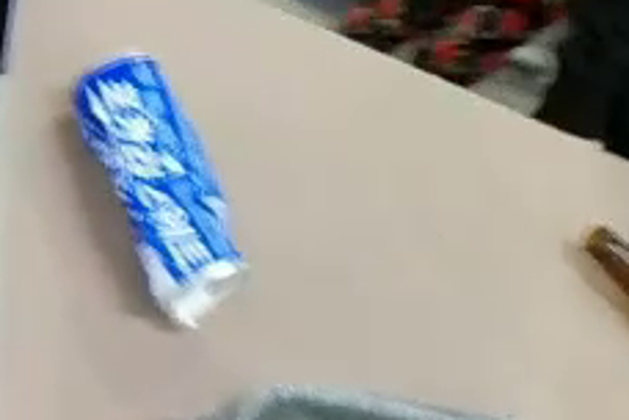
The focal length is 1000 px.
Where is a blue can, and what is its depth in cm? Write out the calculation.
Location: (136, 125)
Edges: (109, 61), (214, 304)
Span in pixels = sqrt((214 - 109)^2 + (304 - 61)^2) = 265 px
Actual span ≈ 13.7 cm
Depth = focal length * actual span / span in pixels = 1000 * 13.7 / 265 = 51.7 cm
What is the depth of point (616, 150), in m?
1.114
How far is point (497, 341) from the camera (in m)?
0.655
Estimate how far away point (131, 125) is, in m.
0.499
